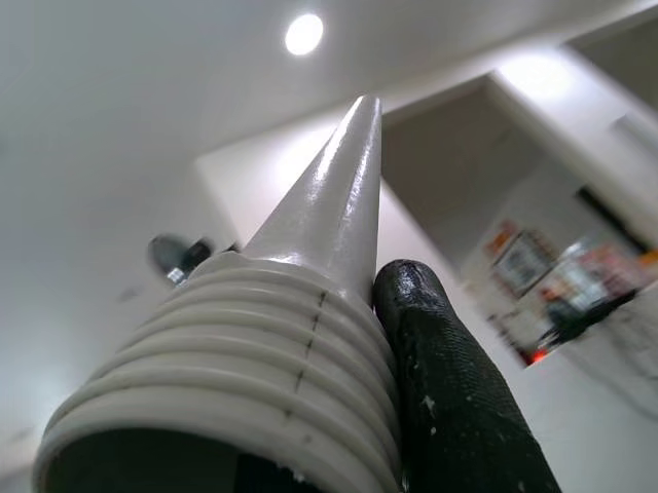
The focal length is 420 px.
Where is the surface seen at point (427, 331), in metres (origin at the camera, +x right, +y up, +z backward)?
(0.016, -0.015, -0.067)

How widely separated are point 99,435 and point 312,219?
57 mm

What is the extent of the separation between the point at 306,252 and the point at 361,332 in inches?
0.95

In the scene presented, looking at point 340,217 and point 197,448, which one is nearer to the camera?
point 197,448

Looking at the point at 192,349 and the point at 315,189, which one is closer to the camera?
the point at 192,349

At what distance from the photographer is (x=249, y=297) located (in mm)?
66

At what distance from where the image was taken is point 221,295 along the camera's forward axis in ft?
0.219

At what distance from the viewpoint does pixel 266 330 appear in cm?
6.4

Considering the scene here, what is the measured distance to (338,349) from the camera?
2.45 inches

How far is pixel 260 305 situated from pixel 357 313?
0.60 inches

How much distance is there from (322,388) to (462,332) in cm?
2.5

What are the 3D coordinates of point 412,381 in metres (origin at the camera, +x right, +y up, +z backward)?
(0.013, -0.021, -0.063)

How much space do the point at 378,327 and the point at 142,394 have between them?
0.038m

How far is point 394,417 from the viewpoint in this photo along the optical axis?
0.206 ft

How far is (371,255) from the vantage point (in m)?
0.101

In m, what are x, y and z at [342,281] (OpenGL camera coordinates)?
(0.003, -0.008, -0.083)

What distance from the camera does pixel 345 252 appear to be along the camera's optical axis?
9.0cm

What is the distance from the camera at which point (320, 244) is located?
0.289ft

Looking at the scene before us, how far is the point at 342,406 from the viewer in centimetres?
6.1

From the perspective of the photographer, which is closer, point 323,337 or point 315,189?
point 323,337
